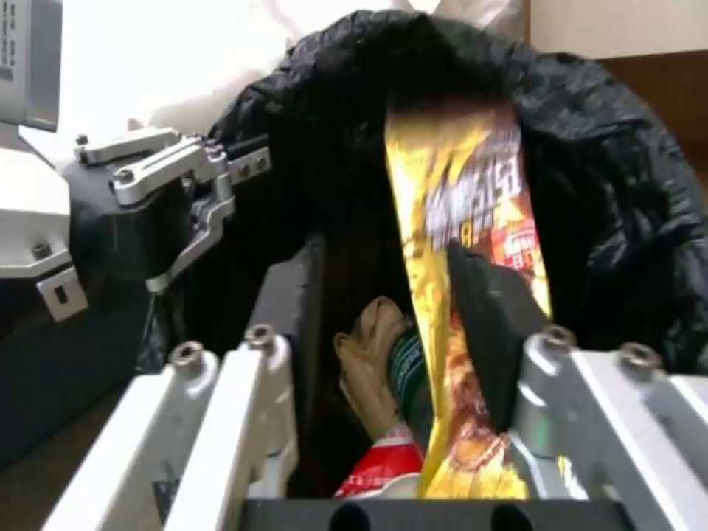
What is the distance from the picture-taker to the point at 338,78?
0.239 m

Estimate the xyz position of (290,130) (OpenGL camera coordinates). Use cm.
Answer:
(-4.6, 7.1, -25.1)

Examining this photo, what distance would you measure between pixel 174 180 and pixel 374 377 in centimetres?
25.3

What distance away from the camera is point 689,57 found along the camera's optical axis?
521 mm

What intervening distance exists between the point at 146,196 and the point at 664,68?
728mm

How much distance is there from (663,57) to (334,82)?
0.575 metres

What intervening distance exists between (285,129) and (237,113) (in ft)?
0.107

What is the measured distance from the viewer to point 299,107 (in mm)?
244

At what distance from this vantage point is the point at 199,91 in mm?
401

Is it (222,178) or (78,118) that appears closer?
(222,178)

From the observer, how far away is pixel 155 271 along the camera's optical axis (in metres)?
0.163

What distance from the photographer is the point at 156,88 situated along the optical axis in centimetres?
37.4

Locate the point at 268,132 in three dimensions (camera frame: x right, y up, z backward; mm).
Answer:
(-59, 68, -241)

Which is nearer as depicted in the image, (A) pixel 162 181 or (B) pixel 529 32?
(A) pixel 162 181

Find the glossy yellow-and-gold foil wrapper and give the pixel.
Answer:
[462,244]

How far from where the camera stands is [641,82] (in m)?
0.600

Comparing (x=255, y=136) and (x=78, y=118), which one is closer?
(x=255, y=136)

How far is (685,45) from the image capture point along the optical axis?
0.498 metres
